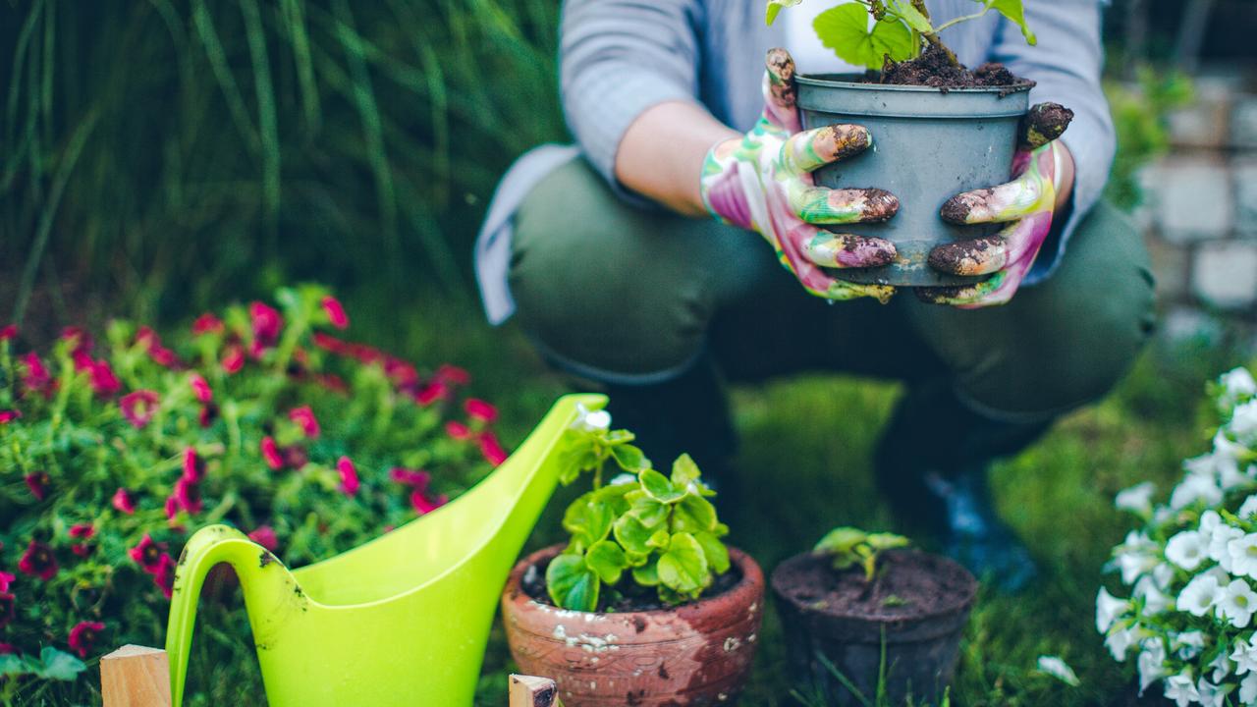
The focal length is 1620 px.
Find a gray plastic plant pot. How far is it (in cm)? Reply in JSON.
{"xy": [916, 160], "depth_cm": 96.9}
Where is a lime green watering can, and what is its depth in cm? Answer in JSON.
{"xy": [385, 591], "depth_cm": 108.0}
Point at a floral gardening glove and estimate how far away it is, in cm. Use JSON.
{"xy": [791, 190], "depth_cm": 99.6}
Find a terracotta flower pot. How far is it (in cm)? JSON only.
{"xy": [637, 643], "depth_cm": 101.3}
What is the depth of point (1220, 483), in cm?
115.8
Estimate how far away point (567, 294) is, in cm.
122.6
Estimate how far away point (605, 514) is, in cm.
106.1
